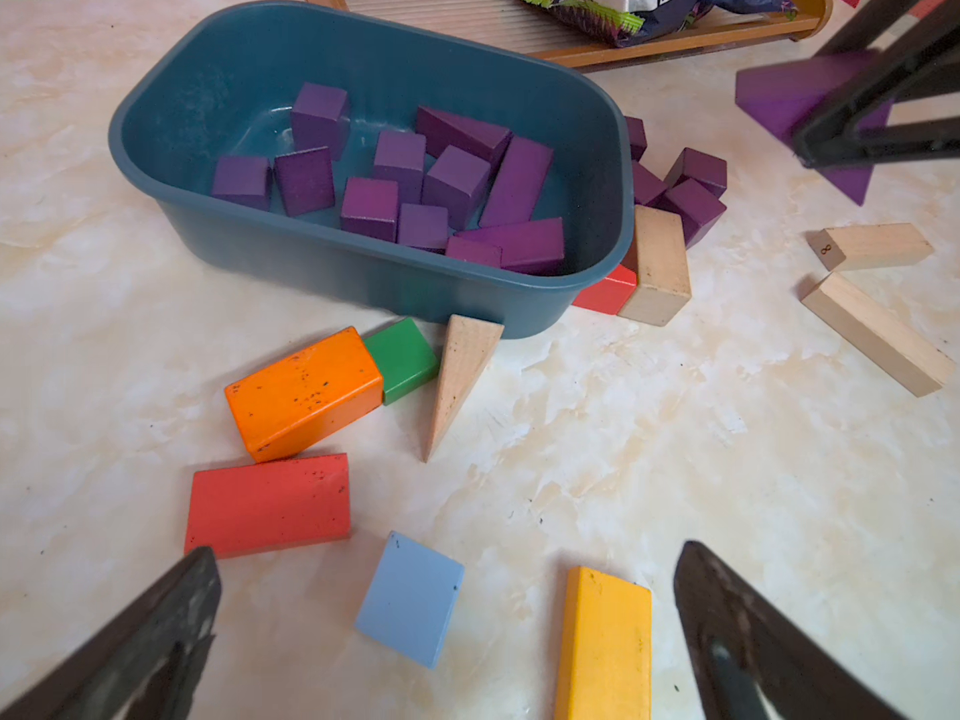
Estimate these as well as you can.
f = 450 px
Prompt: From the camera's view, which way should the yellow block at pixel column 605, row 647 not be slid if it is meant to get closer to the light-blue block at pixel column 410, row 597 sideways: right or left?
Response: Right

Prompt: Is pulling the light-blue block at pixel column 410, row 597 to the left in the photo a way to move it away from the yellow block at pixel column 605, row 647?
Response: Yes

